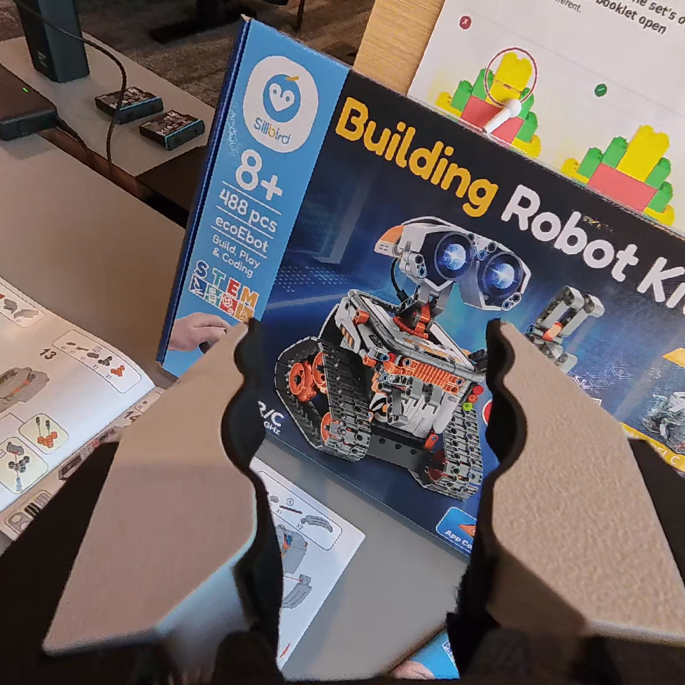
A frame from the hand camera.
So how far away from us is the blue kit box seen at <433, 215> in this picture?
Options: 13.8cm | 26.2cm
26.2cm
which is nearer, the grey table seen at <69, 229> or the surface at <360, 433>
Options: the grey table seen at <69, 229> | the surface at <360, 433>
the surface at <360, 433>
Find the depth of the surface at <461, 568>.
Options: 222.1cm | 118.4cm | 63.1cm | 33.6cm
33.6cm
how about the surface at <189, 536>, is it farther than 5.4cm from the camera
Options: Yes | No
Yes
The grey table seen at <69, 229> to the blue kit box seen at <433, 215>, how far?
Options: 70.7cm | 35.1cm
35.1cm
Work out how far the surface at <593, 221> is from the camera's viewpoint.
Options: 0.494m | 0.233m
0.233m
